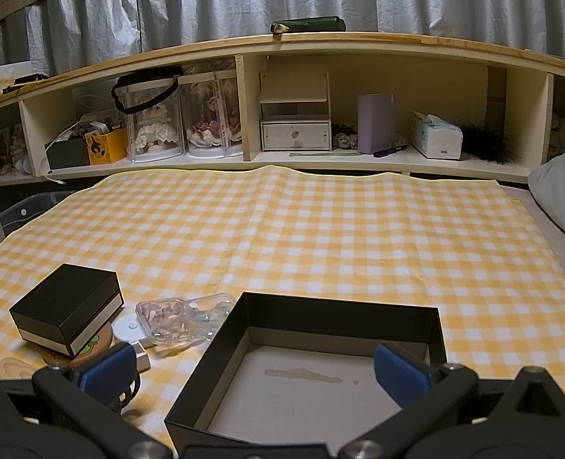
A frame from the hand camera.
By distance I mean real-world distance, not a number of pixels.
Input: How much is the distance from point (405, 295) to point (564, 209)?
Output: Roughly 40 centimetres
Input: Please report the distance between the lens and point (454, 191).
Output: Roughly 70 centimetres
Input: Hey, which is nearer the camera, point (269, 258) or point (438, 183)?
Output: Point (269, 258)
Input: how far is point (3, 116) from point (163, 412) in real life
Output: Roughly 156 centimetres
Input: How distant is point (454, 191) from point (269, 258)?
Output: Roughly 42 centimetres
